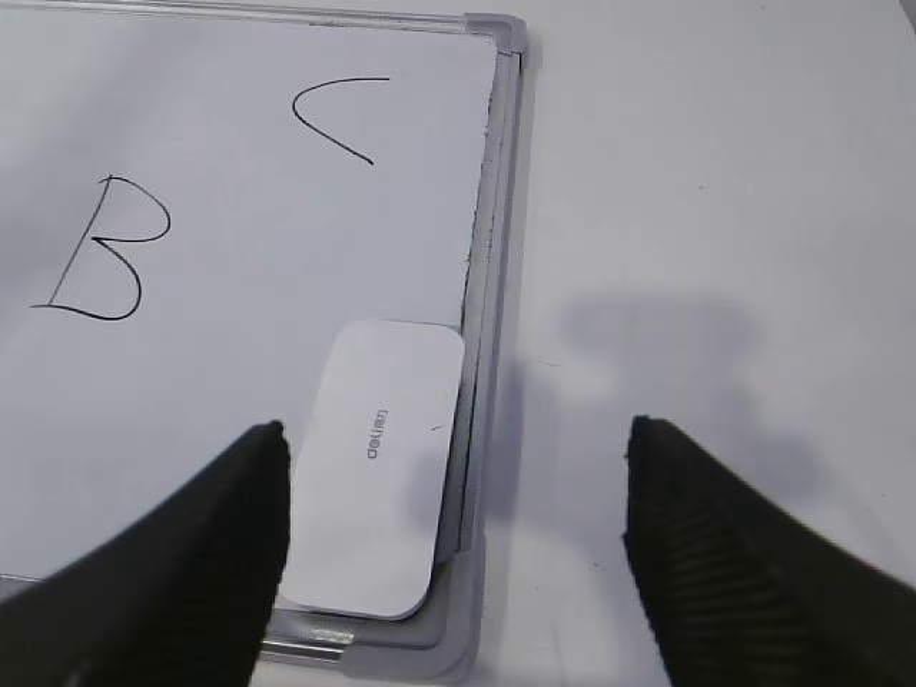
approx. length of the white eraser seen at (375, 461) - 132 millimetres
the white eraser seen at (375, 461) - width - 60 millimetres
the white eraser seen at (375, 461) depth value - 285 millimetres
